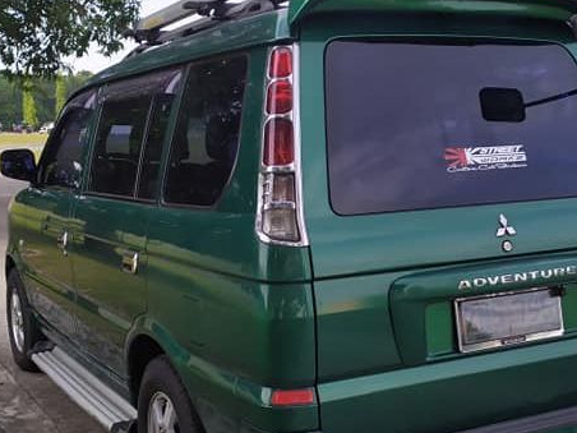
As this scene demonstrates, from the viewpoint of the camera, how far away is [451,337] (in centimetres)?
282

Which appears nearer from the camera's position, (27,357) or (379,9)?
(379,9)

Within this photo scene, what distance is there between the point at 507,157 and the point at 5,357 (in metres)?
4.63

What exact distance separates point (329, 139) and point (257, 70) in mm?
365

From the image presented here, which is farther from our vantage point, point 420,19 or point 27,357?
point 27,357

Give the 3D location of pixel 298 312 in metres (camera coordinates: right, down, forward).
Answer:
(0.03, 0.30, 2.60)

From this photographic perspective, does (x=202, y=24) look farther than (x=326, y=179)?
Yes

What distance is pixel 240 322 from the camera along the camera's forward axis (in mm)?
2741

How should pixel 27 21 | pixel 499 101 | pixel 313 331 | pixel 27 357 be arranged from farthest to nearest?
pixel 27 21 → pixel 27 357 → pixel 499 101 → pixel 313 331

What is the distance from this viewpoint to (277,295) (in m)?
2.62

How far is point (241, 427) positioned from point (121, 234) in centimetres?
129

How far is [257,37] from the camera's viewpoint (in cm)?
294

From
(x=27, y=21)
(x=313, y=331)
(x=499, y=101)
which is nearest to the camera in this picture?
(x=313, y=331)

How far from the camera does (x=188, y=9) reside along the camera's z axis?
144 inches

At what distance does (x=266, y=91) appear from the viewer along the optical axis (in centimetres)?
284

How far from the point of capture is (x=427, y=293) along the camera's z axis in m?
2.75

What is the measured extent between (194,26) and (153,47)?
0.30 m

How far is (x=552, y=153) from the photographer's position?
3.16 metres

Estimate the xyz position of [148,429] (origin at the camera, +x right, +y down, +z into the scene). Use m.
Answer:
(-0.61, 0.93, 3.60)

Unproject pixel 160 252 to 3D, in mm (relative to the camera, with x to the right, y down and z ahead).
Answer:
(-514, 144, 3351)

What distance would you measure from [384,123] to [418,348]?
787 millimetres

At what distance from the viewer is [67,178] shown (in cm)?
487

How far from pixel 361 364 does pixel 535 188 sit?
0.98m
